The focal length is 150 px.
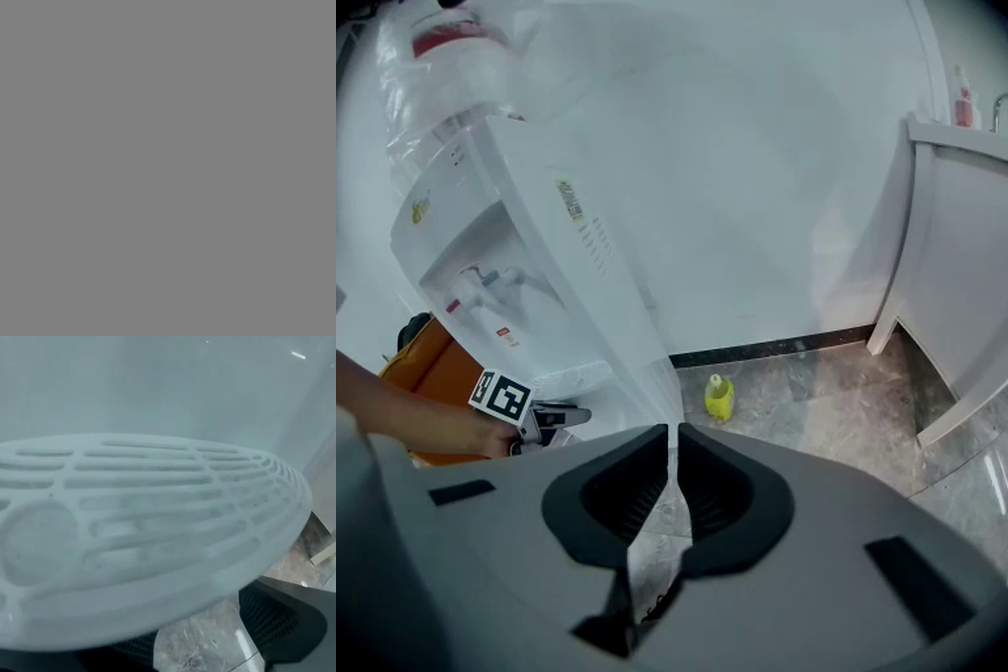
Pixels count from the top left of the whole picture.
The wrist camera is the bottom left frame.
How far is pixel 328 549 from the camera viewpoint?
1.677 ft

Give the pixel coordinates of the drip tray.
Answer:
(97, 539)

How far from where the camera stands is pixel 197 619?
396 millimetres

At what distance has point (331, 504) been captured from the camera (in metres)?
0.516

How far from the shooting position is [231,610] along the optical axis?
415 millimetres

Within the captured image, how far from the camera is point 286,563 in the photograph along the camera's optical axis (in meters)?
0.579

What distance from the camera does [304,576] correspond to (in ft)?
1.746

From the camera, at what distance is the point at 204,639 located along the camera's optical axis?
36.2 cm

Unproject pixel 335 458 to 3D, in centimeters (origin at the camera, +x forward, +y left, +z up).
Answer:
(46.3, -85.2, 24.4)

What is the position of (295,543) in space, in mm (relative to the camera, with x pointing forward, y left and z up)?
(680, -752, -250)

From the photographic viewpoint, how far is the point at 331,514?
52.1 cm
